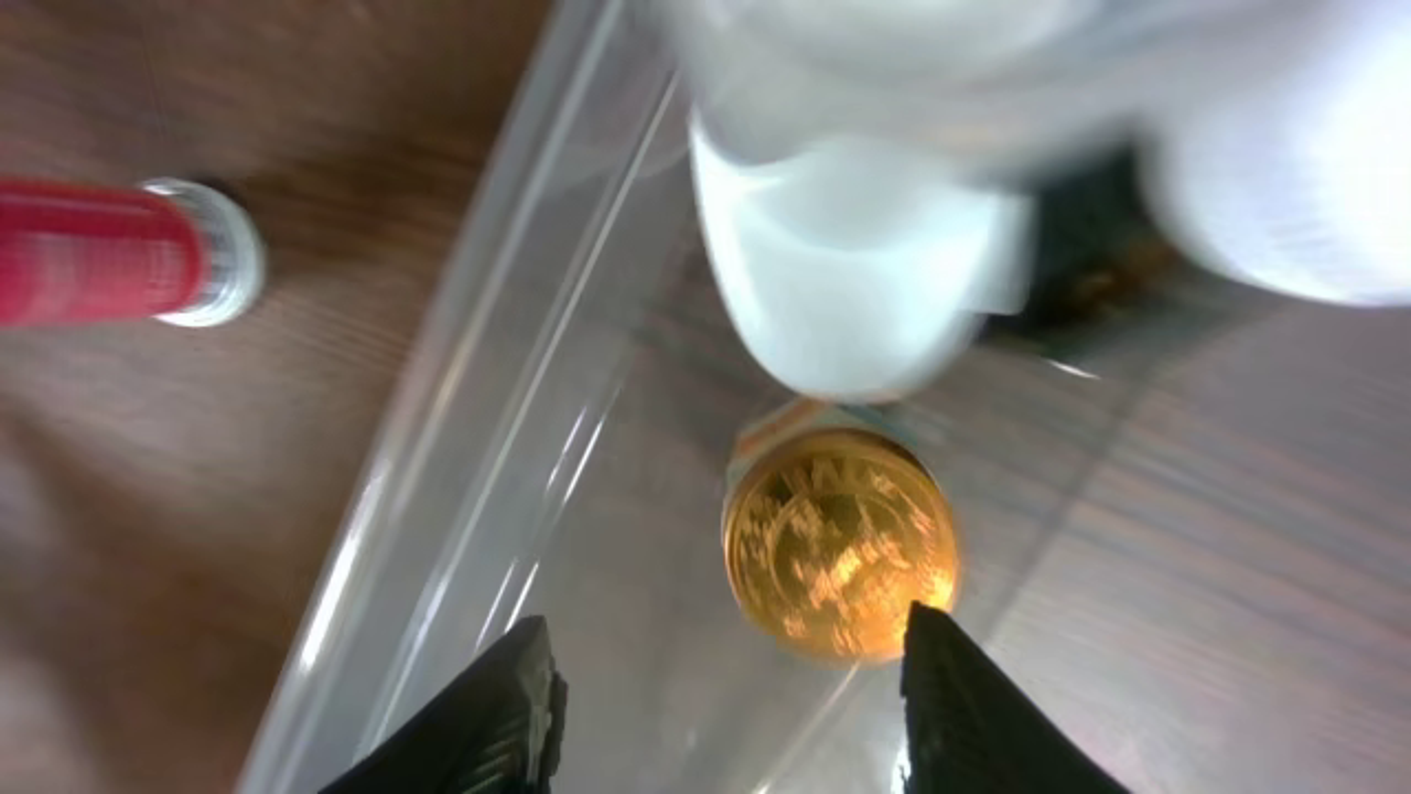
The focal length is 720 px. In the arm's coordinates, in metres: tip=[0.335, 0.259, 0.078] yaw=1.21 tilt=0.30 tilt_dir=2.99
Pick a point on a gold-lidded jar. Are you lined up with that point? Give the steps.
Gold-lidded jar: at (841, 530)
Spot straight below the gripper: (710, 571)
Offset right in the picture ≈ 0.022 m
Offset up in the picture ≈ 0.009 m
Picture right, in the arm's axes = (cos(yaw), sin(yaw)) = (cos(1.21), sin(1.21)) = (0.353, 0.936)
Picture up, in the arm's axes = (-sin(yaw), cos(yaw)) = (-0.936, 0.353)
Move = offset right × picture right + offset up × picture up = 0.022 × (0.353, 0.936) + 0.009 × (-0.936, 0.353) = (-0.001, 0.024) m
Goal = tip + move = (0.335, 0.259) + (-0.001, 0.024) = (0.334, 0.283) m
Distance to move = √((-0.001)² + 0.024²) = 0.024 m
Lined up (within 0.02 m)? 0.024 ≥ 0.02, so no
